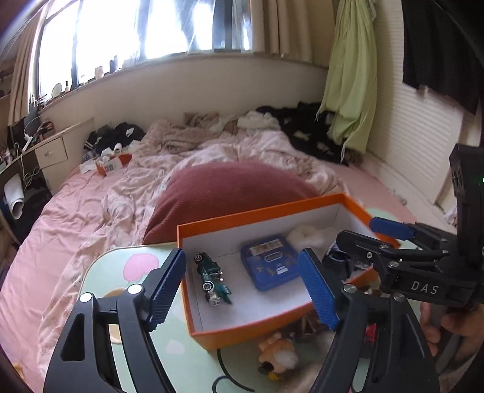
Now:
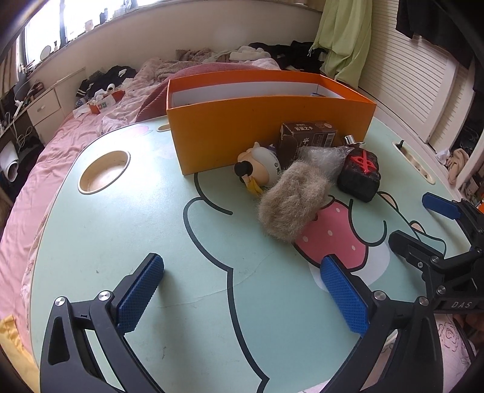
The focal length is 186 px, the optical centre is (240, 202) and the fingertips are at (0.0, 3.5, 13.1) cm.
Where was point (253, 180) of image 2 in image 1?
[273, 373]
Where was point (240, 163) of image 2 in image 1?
[263, 363]
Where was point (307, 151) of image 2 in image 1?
[324, 338]
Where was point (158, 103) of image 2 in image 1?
[167, 226]
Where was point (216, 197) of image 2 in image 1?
[239, 376]
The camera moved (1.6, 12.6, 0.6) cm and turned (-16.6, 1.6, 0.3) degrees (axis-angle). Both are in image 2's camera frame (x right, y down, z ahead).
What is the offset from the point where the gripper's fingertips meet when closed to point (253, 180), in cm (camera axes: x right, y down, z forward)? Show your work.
In image 1: (273, 373)
Lens distortion: too large to triangulate
Estimated depth ≈ 13.6 cm
Right of the camera = (x − centre x) × depth / focal length = (253 − 240) × 13.6 / 186 = 1.0 cm
Down from the camera = (y − centre y) × depth / focal length = (180 − 202) × 13.6 / 186 = -1.6 cm
Offset = (right, down, depth) − fingertips = (1.0, -1.6, 13.6) − (0.0, 3.5, 13.1) = (1.0, -5.1, 0.5) cm
Between the fingers? no
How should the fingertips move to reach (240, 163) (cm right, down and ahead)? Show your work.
In image 1: (263, 363)
Lens distortion: too large to triangulate
Estimated depth ≈ 13.6 cm
Right of the camera = (x − centre x) × depth / focal length = (240 − 240) × 13.6 / 186 = 0.0 cm
Down from the camera = (y − centre y) × depth / focal length = (163 − 202) × 13.6 / 186 = -2.9 cm
Offset = (right, down, depth) − fingertips = (0.0, -2.9, 13.6) − (0.0, 3.5, 13.1) = (0.0, -6.4, 0.5) cm
Between the fingers? no
